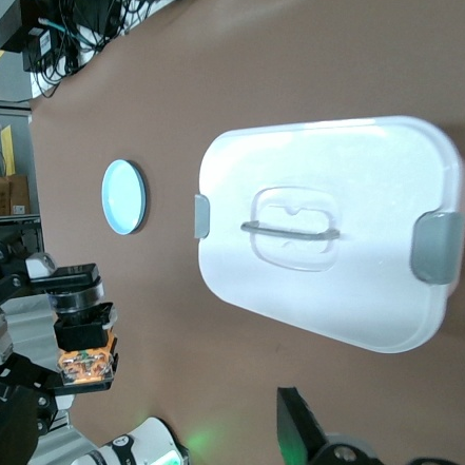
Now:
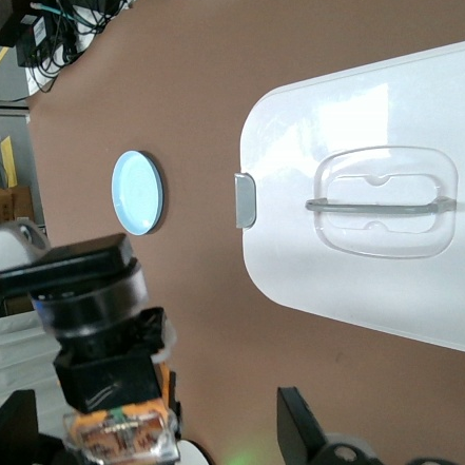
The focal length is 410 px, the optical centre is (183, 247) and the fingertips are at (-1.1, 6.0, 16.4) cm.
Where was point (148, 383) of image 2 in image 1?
[100, 338]
